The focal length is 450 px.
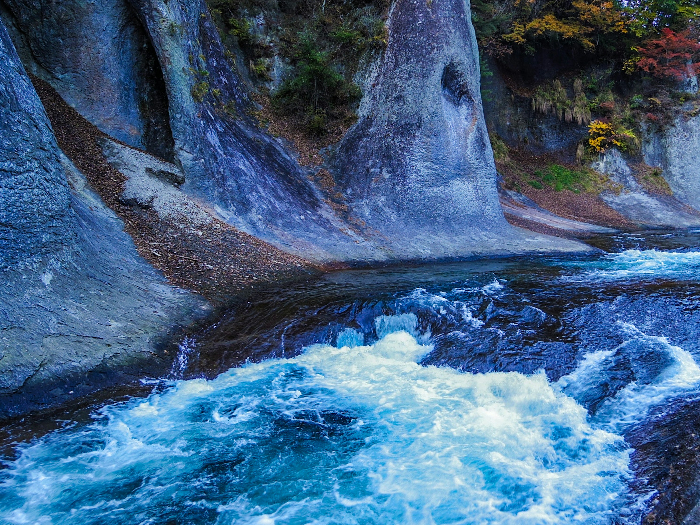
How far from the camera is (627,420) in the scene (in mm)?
4892

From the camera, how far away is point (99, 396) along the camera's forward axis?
5.98m

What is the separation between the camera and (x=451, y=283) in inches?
381

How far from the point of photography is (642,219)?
2108cm

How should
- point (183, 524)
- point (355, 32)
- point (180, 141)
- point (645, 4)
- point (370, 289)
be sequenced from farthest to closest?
1. point (645, 4)
2. point (355, 32)
3. point (180, 141)
4. point (370, 289)
5. point (183, 524)

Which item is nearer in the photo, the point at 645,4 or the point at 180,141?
the point at 180,141

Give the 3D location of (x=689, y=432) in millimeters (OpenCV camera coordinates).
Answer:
(3173, 1585, 4196)

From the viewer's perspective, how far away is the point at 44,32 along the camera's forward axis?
11192 mm

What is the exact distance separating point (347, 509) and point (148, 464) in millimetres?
2098

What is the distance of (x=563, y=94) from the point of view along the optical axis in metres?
23.4

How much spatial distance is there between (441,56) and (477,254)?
6709 mm

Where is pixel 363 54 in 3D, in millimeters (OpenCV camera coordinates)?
(500, -7590, 16137)

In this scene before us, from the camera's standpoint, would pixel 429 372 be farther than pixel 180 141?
No

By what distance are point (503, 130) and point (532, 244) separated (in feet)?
38.5

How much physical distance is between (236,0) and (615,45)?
64.9 ft

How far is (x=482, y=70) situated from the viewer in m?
21.7

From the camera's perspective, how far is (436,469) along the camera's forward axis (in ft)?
15.0

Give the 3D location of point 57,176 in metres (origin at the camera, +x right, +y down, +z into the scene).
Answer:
(-4.49, -1.34, 7.16)

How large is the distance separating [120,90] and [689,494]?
13.4 metres

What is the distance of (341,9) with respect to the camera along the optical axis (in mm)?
17404

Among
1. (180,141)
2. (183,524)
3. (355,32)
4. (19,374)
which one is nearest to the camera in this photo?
(183,524)

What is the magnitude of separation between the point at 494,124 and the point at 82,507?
2407cm

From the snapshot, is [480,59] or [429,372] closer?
[429,372]
